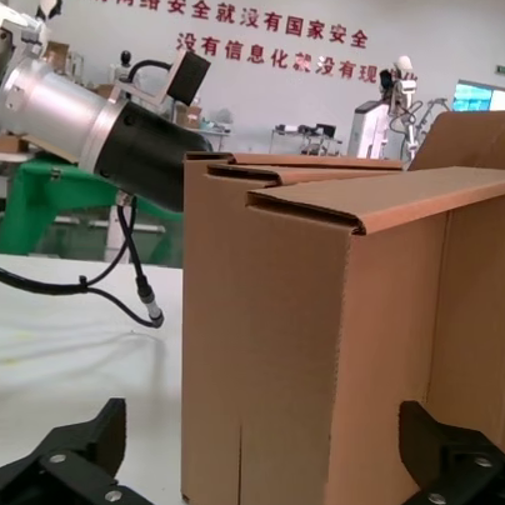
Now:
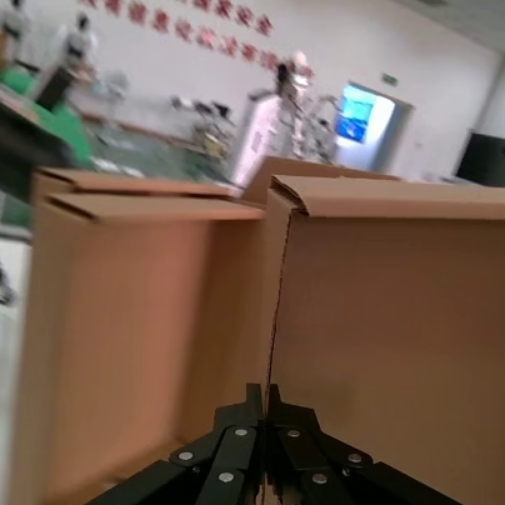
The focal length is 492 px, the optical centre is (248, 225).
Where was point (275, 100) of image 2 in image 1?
[384, 109]
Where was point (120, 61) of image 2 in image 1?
[223, 100]
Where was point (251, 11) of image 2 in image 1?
[345, 28]
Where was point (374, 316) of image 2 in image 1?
out of view
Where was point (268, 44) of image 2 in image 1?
[365, 57]
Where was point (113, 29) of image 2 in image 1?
[213, 70]
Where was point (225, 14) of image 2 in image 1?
[319, 36]
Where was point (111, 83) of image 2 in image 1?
[217, 121]
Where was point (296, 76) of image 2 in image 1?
[404, 82]
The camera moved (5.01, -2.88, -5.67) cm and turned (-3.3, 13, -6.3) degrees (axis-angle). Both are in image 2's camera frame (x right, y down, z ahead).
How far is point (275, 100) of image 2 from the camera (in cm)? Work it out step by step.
In image 1: (384, 109)
Lens distortion: small
With the camera's turn undone = (384, 109) rotated by (3.3, -13, 6.3) degrees = (283, 93)
Shift in x = 283 - 275 = 8 px, too small to triangulate
Depth ≈ 296.6 cm
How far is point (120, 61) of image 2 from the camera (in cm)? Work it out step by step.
In image 1: (223, 100)
Lens distortion: small
With the camera's turn undone = (223, 100) rotated by (3.3, -13, 6.3) degrees = (123, 56)
Shift in y = 56 - 61 = -5 px, too small to triangulate
Depth ≈ 415.7 cm
